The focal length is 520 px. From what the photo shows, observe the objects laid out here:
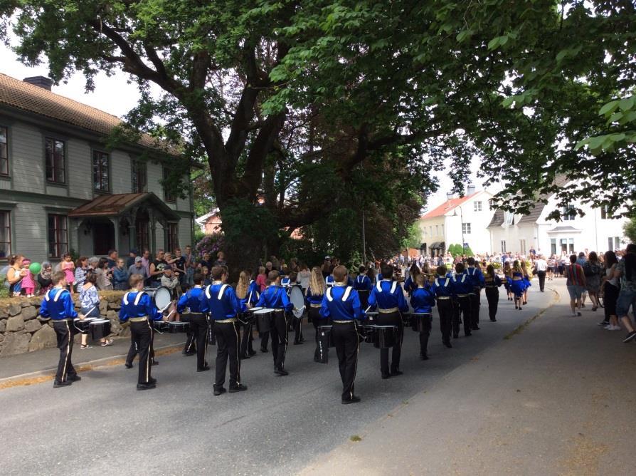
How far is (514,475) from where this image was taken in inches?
175

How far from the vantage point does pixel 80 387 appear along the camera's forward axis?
8.51 meters

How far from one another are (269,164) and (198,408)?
17.5 m

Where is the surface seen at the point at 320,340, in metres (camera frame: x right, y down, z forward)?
(0.04, 1.52, 7.70)

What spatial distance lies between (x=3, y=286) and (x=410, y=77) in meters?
10.9

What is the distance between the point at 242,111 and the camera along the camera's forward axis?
16.8m

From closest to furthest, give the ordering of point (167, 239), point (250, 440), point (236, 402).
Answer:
point (250, 440) < point (236, 402) < point (167, 239)

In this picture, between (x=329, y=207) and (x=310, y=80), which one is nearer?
(x=310, y=80)

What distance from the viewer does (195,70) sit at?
16.7 m

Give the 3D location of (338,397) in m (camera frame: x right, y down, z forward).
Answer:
(0.29, 2.26, 7.34)

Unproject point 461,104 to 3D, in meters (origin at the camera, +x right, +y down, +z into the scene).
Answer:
(3.26, -3.03, 11.81)

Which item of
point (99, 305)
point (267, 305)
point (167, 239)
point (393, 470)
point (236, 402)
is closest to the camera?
point (393, 470)

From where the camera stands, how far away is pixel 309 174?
19703 millimetres

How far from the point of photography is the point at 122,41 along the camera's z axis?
15.9 metres

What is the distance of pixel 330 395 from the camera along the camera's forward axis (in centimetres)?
750

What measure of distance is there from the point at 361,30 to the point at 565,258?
36464 mm

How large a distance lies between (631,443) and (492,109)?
402 inches

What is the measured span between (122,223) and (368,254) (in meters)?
13.2

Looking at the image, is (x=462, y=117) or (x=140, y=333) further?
(x=462, y=117)

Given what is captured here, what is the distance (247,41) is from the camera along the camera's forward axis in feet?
40.3

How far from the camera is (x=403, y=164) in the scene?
2270 cm

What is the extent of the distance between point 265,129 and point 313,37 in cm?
732

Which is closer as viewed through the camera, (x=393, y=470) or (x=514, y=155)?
(x=393, y=470)
